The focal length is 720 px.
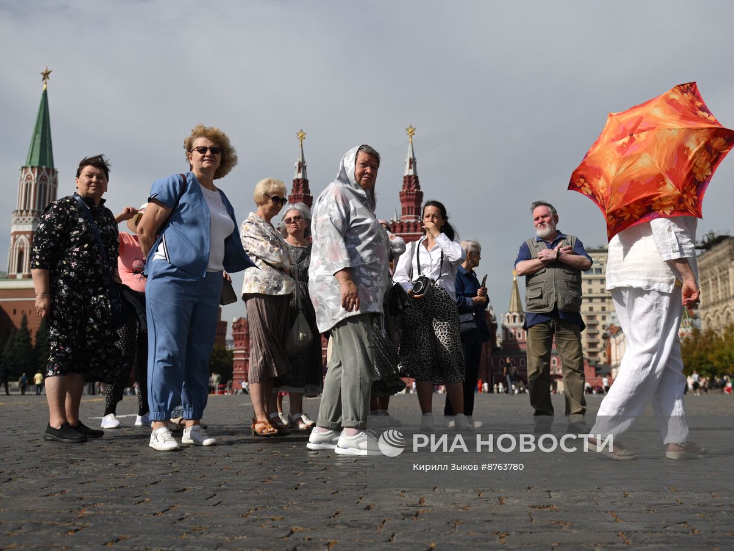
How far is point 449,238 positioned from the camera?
5.91 metres

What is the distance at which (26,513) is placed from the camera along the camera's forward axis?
230 cm

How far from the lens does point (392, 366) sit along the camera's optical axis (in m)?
4.31

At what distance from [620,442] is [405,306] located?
1.60 meters

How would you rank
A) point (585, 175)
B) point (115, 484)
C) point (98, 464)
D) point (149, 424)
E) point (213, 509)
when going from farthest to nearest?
point (149, 424) > point (585, 175) > point (98, 464) > point (115, 484) > point (213, 509)

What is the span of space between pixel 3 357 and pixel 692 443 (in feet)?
281

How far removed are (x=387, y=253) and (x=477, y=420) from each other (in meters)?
2.66

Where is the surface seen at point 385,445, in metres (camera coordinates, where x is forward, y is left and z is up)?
(3.98, -0.10, -0.94)

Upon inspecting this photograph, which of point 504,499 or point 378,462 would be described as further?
point 378,462

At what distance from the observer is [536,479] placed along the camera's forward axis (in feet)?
10.2

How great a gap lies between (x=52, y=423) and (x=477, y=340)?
3.51 m

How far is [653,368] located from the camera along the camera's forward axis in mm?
4000

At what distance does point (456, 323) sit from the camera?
18.5 feet

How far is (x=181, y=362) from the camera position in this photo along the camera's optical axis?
14.8 ft

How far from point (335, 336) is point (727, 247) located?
73394 millimetres

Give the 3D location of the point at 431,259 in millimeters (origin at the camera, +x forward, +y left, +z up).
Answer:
(5758, -517, 127)

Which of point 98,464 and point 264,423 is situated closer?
point 98,464

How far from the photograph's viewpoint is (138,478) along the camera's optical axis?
3.08 metres

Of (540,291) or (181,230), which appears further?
(540,291)

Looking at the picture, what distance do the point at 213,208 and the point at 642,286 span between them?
108 inches

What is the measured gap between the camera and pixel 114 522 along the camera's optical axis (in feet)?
7.16

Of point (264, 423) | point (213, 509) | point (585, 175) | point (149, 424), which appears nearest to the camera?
point (213, 509)

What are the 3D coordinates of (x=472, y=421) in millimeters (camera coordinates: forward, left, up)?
(6059, -895, -1238)
